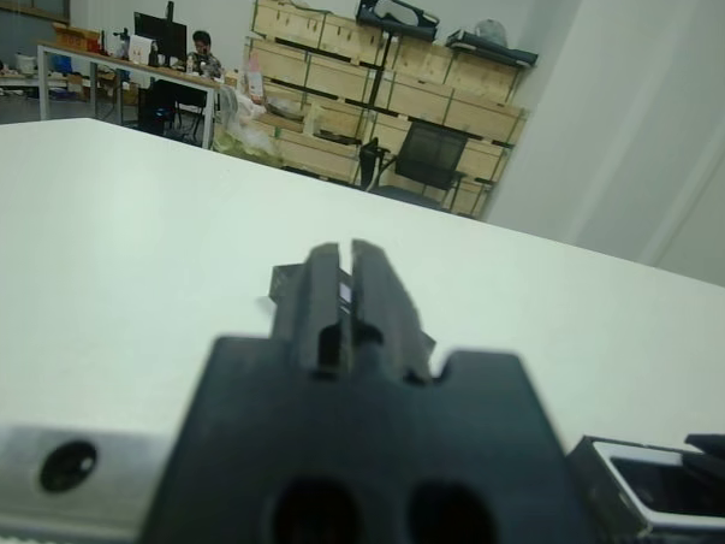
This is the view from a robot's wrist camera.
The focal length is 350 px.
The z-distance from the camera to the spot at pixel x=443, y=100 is 271.0 cm.
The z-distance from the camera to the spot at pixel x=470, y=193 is 299.3 cm.
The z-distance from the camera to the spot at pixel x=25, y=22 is 338.1 cm.
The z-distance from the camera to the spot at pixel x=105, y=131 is 56.9 cm.
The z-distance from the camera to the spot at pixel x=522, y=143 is 258.7 cm.
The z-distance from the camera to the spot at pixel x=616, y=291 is 50.9 cm.
